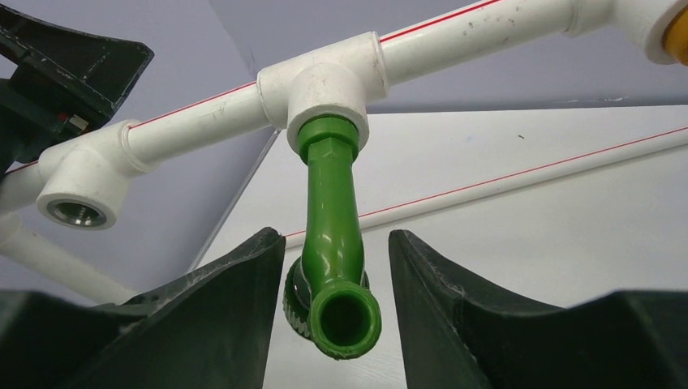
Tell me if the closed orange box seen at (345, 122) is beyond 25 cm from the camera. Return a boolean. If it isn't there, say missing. missing
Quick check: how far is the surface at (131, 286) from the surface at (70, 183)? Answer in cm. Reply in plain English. That's roughly 50.9 cm.
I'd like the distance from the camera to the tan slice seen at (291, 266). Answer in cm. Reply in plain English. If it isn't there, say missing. missing
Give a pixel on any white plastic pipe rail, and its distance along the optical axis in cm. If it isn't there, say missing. (462, 37), 15.8 cm
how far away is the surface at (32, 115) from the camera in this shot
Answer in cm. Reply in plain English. Its depth is about 20.7 cm.
